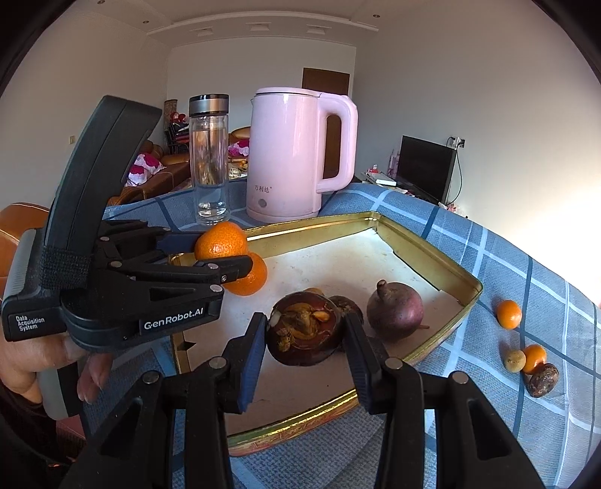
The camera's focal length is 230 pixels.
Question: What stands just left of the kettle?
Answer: It is a clear bottle with a dark and silver lid.

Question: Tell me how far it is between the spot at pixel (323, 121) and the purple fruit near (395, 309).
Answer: 30.3 cm.

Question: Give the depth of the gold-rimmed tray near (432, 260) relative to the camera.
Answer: 25.7 cm.

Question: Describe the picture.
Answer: A black gripper holds a dark round object over a gold-rimmed tray with oranges and a purple onion, on a table with a pink kettle and a bottle in a living room.

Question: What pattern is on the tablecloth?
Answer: The tablecloth has a plaid pattern of crossing light and dark lines.

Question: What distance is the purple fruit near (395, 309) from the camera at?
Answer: 17.1 cm.

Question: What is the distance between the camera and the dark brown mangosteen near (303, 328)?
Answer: 10.3 cm.

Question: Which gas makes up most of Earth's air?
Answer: Nitrogen

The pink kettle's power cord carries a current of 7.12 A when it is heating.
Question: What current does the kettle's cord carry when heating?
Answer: 7.12 A

